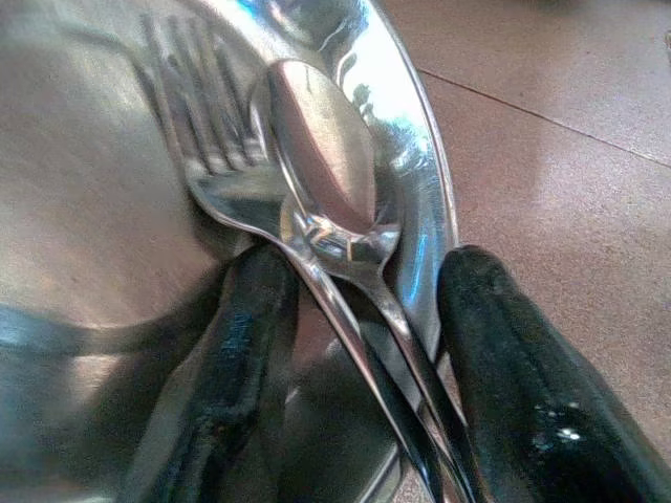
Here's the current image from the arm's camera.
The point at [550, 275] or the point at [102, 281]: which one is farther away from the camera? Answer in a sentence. Comparing the point at [550, 275] with the point at [102, 281], the object at greater depth is the point at [550, 275].
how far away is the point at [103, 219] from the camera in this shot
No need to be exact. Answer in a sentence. As far as I can tell, the point at [103, 219] is 93 mm from the camera.
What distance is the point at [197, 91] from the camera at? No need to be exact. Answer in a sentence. From where the picture was taken, the point at [197, 91] is about 108 mm away.
